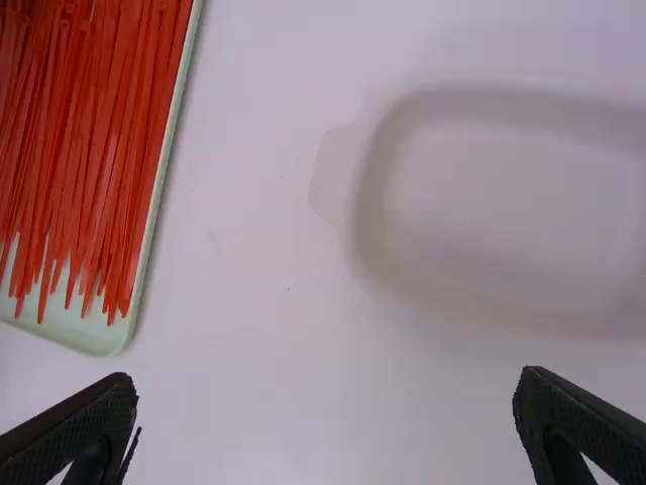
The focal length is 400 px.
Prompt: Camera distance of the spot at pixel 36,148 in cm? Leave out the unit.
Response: 35.0

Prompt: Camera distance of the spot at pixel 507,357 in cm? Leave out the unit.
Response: 25.5

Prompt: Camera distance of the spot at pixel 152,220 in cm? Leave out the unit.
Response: 31.9

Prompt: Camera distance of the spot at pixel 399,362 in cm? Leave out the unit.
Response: 27.2

